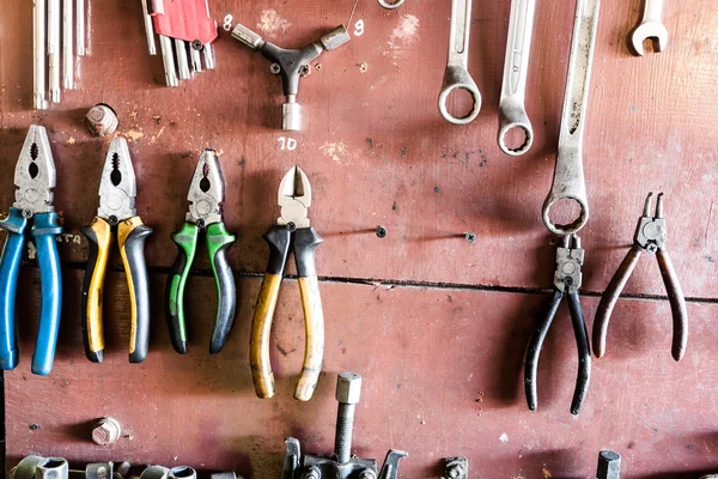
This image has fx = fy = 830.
The three-way socket wrench at (291, 65) has a width of 4 inches.
In camera coordinates, the pliers at (308, 286) has a depth of 27 inches.
The distance between the lens and the green handled pliers at (217, 248) is 27 inches.
Along its longest axis, the green handled pliers at (217, 248) measures 7 inches.
The overall length of the pliers at (308, 286) works out to 7 inches.
